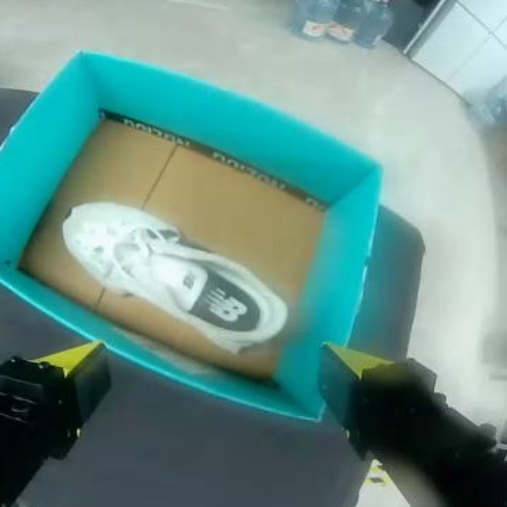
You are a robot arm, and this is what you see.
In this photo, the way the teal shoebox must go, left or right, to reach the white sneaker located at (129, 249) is left.
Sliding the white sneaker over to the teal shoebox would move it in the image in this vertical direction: up.
